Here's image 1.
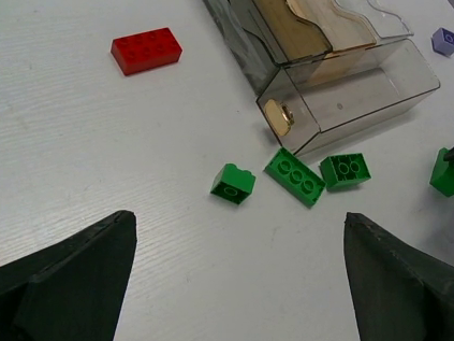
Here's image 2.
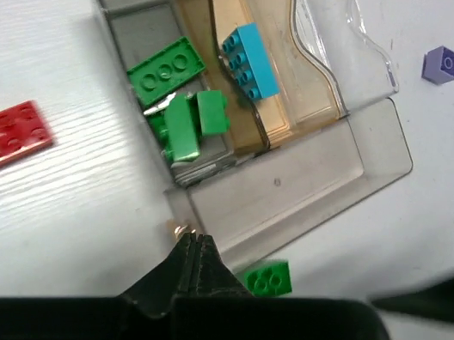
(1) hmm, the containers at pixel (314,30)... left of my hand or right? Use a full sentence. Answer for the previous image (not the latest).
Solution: With the gripper as reference, the containers at pixel (314,30) sit to the right.
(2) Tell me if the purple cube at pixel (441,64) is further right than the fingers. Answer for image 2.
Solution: Yes
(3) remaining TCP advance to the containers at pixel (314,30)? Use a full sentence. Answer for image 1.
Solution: The axial distance from the jaws to the containers at pixel (314,30) is 33.8 cm.
